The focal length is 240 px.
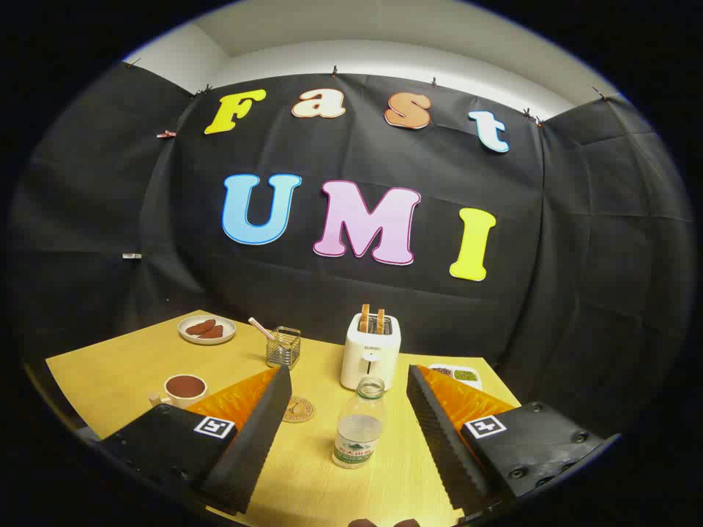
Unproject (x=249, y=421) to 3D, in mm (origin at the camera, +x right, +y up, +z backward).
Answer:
(-44, -76, -73)

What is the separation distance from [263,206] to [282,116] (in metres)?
0.516

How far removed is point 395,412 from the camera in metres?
0.416

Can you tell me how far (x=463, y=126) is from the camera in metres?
0.822

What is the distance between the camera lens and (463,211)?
2.669ft

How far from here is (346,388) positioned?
1.660 feet

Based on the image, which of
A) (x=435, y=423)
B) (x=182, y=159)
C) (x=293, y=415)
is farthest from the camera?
(x=182, y=159)

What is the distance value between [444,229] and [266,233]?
65.4 centimetres

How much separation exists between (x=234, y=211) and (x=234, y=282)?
324 mm

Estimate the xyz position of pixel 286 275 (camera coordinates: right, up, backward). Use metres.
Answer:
(-0.235, -0.049, -0.846)

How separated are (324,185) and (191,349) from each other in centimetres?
77.2

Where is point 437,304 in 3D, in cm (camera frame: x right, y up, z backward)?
(31.1, -16.6, -81.7)

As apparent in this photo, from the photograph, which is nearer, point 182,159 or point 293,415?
point 293,415

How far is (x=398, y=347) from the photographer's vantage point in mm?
493

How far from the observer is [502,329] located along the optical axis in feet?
2.652

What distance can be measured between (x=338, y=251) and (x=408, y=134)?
0.627 m

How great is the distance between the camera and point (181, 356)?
0.487 meters

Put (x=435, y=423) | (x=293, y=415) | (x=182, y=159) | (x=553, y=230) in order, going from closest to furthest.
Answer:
(x=435, y=423) → (x=293, y=415) → (x=553, y=230) → (x=182, y=159)

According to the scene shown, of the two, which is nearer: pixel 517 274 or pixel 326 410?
pixel 326 410

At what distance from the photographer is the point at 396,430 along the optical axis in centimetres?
35.0

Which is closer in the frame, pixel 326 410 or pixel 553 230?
pixel 326 410

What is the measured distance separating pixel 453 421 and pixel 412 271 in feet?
2.524

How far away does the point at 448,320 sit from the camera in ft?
2.679
